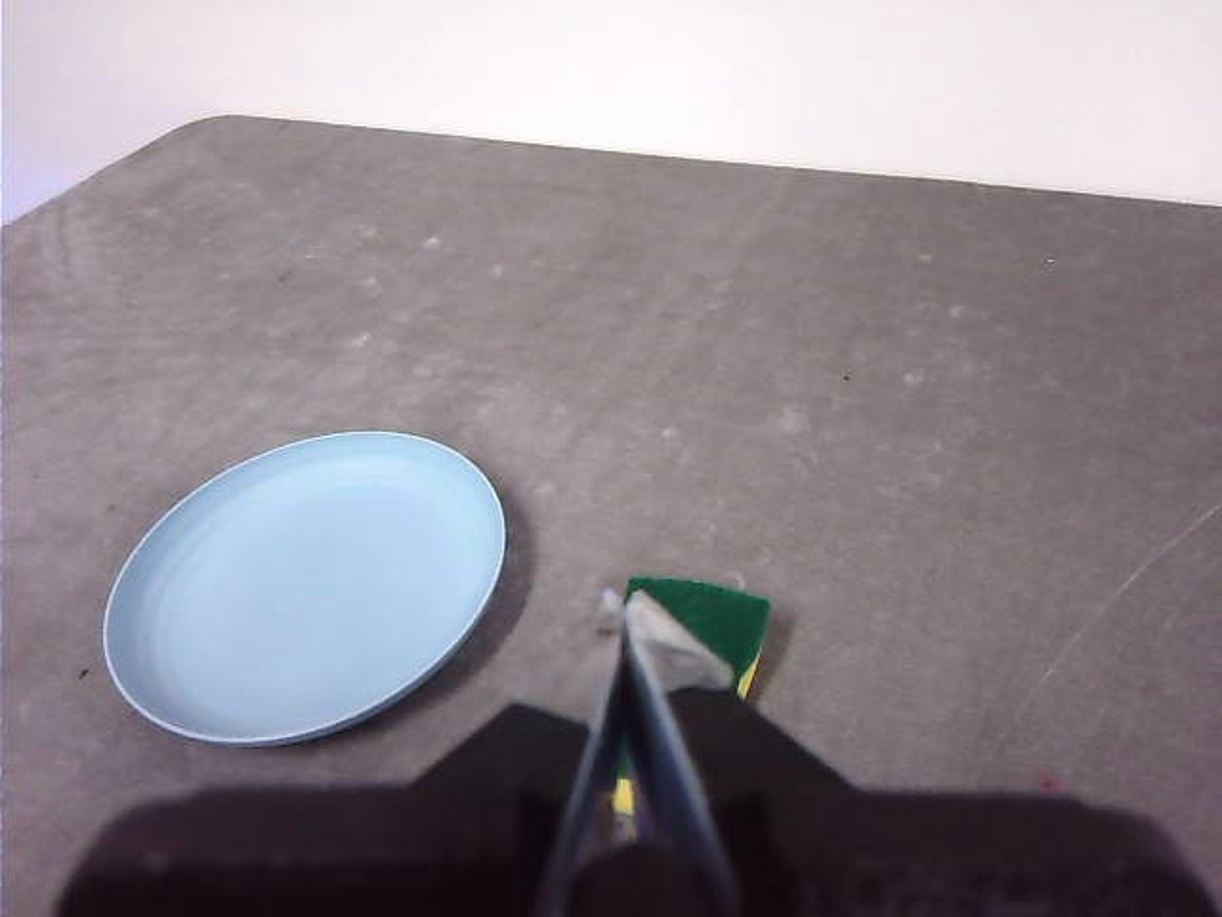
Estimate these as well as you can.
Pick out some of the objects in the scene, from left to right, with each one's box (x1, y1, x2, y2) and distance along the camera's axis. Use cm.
- light blue plate: [103, 432, 506, 745]; 45.4 cm
- green and yellow sponge: [613, 577, 769, 814]; 38.8 cm

